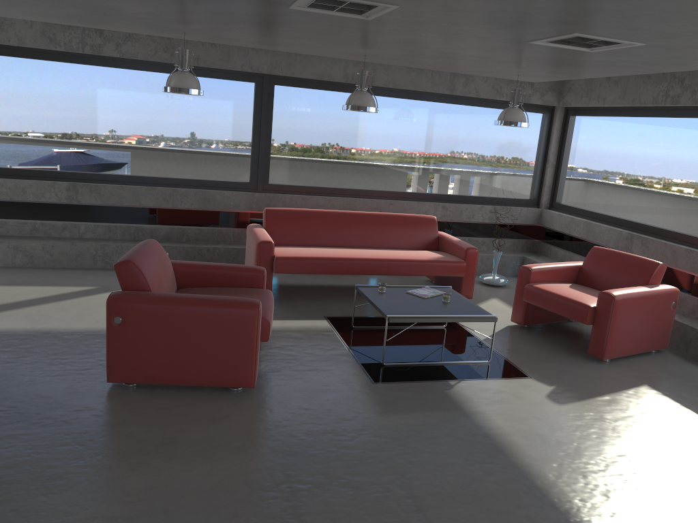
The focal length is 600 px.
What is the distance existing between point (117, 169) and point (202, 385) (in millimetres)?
4191

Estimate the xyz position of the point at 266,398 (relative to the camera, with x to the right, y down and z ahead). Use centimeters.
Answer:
(-58, 97, 426)

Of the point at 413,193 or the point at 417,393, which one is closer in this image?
the point at 417,393

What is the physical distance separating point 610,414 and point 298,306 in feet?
10.5

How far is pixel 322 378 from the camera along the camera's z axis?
467 cm

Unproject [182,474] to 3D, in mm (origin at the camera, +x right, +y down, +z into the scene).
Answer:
(-904, 1159, 3278)

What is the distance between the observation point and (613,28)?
369cm

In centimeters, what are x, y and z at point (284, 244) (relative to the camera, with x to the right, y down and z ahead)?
(-76, -21, 716)

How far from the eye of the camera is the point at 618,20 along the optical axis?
3.44 m

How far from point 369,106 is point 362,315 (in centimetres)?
217

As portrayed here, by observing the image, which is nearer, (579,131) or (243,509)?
(243,509)

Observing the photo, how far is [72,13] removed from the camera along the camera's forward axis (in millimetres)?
5156

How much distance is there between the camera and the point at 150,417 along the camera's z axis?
3.85m

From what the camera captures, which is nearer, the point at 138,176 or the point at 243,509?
the point at 243,509

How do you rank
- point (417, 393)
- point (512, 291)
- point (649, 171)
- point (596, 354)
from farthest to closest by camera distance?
point (512, 291)
point (649, 171)
point (596, 354)
point (417, 393)

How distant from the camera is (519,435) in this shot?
4.06 meters

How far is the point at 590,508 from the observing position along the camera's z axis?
3313 millimetres

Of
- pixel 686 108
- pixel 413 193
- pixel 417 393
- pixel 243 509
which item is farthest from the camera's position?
pixel 413 193

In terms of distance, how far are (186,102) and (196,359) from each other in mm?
4330

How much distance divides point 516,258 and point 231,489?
6469 mm

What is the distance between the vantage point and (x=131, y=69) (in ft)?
23.6

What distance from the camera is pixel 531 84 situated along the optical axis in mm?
8518

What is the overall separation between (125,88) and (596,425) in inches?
246
